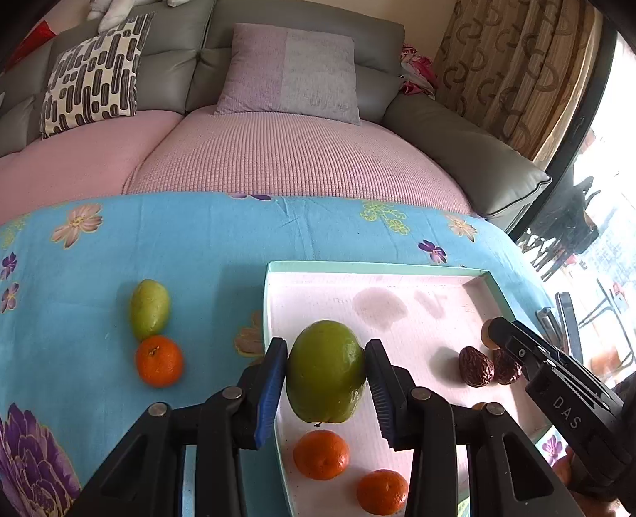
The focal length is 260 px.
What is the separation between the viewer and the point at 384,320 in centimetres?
23.5

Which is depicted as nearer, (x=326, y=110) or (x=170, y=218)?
(x=170, y=218)

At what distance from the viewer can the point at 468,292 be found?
0.29 meters

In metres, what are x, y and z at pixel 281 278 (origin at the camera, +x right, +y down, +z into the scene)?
(-0.033, 0.017, 0.228)

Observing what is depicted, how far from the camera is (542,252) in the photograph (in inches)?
42.28

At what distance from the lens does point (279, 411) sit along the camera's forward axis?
0.16m

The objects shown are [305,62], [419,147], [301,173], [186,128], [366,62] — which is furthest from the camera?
[366,62]

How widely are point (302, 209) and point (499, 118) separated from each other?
89.6cm

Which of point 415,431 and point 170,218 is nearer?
point 415,431

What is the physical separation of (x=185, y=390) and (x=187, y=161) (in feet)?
1.18

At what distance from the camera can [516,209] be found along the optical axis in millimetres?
529

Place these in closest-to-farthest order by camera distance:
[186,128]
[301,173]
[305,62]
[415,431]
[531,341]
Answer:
[415,431], [531,341], [301,173], [186,128], [305,62]

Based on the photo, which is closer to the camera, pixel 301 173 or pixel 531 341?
pixel 531 341

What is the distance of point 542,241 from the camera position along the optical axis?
3.425 ft

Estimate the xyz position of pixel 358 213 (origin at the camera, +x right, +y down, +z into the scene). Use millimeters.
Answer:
(56, -63, 350)

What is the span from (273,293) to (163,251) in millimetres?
125

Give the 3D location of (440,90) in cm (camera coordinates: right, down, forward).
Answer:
(63.4, -91.2, 102.8)

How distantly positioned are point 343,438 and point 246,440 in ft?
0.42

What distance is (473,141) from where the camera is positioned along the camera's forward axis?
0.57 meters

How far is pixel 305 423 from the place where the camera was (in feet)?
0.51

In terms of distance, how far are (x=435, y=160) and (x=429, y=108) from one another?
0.28 meters

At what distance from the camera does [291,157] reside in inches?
16.74

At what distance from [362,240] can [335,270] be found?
0.09 metres
